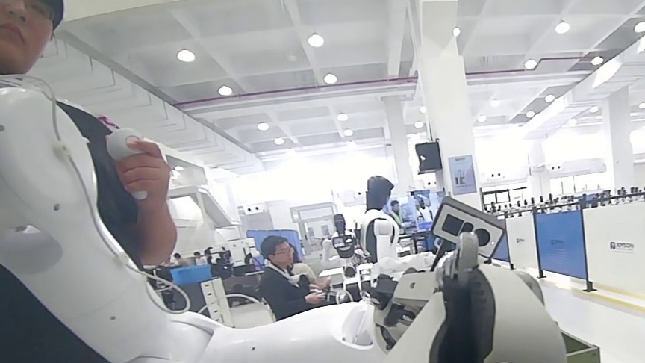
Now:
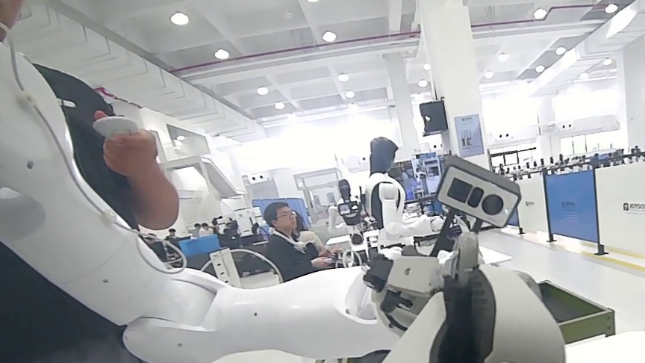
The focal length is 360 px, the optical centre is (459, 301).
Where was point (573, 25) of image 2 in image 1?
[562, 75]
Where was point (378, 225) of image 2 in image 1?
[372, 260]
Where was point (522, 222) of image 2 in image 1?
[512, 258]
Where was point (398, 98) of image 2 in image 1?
[394, 138]
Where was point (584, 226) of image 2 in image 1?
[573, 263]
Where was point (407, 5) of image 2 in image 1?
[405, 53]
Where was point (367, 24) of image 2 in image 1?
[367, 68]
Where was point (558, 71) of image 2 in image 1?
[547, 116]
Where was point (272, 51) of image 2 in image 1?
[275, 90]
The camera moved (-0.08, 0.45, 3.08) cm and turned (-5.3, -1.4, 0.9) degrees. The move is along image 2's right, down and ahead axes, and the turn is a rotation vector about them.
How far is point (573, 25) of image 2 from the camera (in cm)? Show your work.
In image 1: (562, 75)
Lens distortion: too large to triangulate
Estimated depth ≈ 794.5 cm
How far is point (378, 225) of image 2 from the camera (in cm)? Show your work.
In image 1: (372, 260)
Lens distortion: small
With the camera's turn undone = (372, 260) rotated by (5.3, 1.4, -0.9) degrees = (379, 227)
Shift in y = 227 - 225 = 2 px, too small to triangulate
Estimated depth ≈ 237.6 cm
